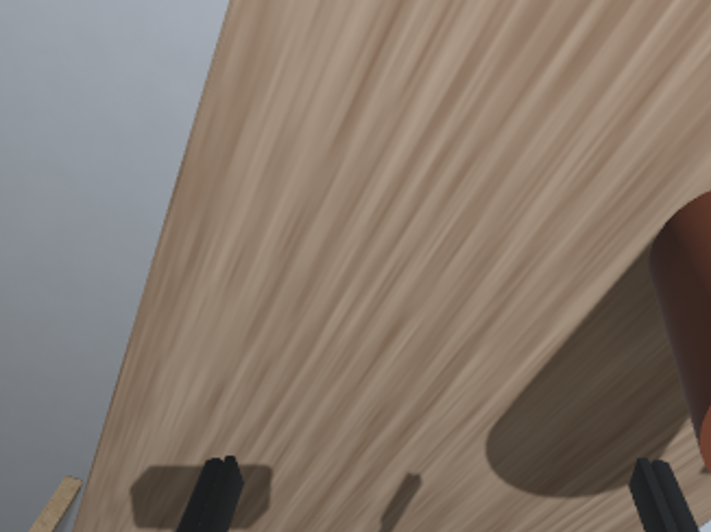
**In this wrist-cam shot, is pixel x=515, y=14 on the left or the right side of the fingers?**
right

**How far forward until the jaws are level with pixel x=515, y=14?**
100 mm

